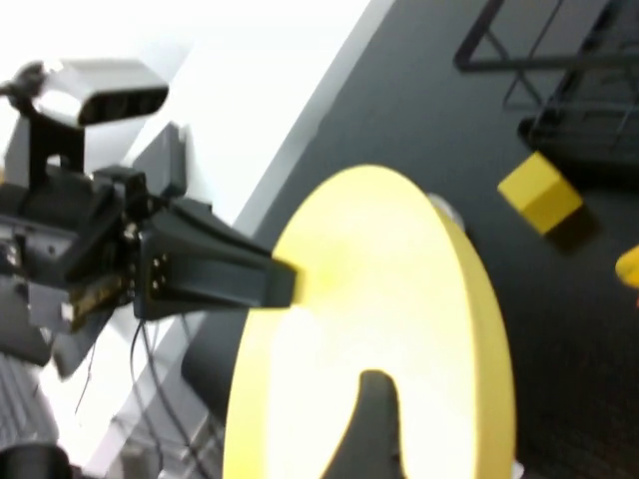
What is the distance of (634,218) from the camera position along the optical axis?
0.387m

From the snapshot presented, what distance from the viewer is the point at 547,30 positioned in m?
0.515

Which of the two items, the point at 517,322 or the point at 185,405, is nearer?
the point at 517,322

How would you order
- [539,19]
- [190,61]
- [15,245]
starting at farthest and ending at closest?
1. [190,61]
2. [539,19]
3. [15,245]

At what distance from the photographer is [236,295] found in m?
0.310

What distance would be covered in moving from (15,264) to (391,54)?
50.4 centimetres

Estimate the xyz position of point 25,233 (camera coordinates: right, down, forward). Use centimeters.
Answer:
(-13.0, -0.9, 27.1)

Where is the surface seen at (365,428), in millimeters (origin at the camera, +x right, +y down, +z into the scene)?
(7, 27, 93)

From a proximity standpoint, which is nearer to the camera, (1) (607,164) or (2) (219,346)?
(1) (607,164)

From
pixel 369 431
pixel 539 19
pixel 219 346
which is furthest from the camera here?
pixel 219 346

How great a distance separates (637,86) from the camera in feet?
1.372

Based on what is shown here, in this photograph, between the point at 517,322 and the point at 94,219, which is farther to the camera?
the point at 517,322

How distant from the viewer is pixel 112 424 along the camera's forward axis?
743 mm

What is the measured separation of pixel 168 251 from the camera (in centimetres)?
28.9

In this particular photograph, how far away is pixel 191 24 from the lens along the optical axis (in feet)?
4.169

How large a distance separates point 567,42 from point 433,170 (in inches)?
5.68

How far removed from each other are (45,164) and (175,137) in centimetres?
73.0

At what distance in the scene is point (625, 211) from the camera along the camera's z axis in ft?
1.288

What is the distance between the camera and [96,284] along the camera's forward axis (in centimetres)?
28.1

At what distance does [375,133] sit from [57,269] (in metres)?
0.412

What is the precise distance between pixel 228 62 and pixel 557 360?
2.584 feet

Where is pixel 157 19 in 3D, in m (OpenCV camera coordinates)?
(-0.327, -0.476, 1.245)

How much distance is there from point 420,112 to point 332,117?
0.452 feet
